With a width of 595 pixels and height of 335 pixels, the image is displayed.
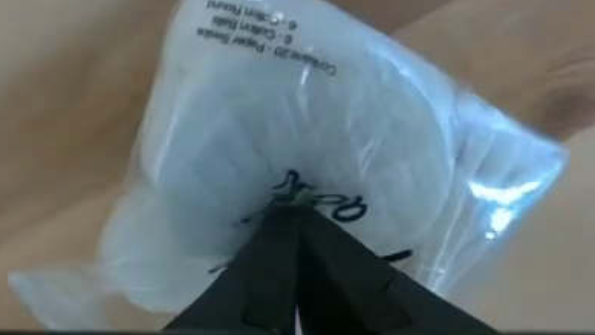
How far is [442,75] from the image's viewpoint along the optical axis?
0.11 metres

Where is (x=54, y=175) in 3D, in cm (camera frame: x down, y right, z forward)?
(0.2, -5.2, 10.3)

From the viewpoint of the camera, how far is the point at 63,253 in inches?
4.31

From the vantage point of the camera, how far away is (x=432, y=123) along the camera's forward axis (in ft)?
0.35

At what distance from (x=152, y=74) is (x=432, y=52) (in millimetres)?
59

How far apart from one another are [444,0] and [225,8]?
0.149ft

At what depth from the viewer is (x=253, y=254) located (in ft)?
0.26

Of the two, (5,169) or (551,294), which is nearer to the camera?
(5,169)

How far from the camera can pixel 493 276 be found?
13.0cm

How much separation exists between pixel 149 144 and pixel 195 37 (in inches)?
0.94

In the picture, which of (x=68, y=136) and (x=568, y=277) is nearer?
(x=68, y=136)

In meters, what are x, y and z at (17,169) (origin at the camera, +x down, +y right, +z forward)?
(0.000, -0.060, 0.101)

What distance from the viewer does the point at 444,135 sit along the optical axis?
0.11 m

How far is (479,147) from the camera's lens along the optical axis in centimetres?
11.2

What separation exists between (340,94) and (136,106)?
42 mm

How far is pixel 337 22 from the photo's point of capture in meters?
0.10

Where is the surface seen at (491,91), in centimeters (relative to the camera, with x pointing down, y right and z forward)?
(-1.7, 4.2, 11.2)

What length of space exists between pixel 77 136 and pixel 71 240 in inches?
0.98

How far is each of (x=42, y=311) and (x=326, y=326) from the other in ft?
0.24

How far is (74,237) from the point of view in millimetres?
109

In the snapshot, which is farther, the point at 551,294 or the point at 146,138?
the point at 551,294
